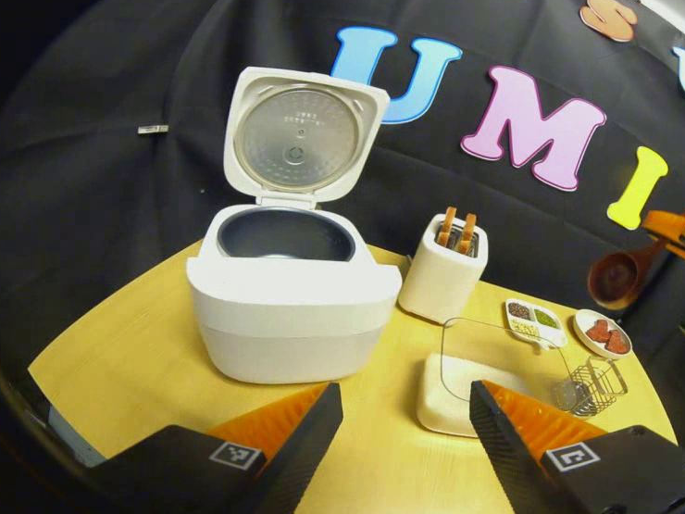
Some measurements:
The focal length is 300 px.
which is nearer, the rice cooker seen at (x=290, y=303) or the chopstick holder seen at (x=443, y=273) the rice cooker
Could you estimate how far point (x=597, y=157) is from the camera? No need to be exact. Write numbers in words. fifty-three centimetres
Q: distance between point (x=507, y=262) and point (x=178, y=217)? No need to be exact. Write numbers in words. one hundred four centimetres
